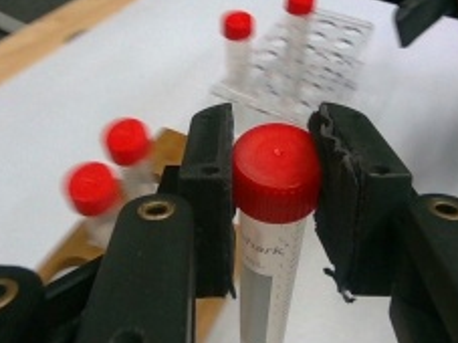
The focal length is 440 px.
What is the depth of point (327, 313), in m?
0.27
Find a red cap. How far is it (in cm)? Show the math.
Position in the image: (277, 164)
Edges: (276, 124), (276, 222)
Apparent size = 222 - 124 = 98 px
Real size: about 2.0 cm
Distance from the camera = focal length * real size / apparent size = 440 * 2.0 / 98 = 9.0 cm
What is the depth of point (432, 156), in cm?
37.4
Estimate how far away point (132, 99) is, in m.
0.42
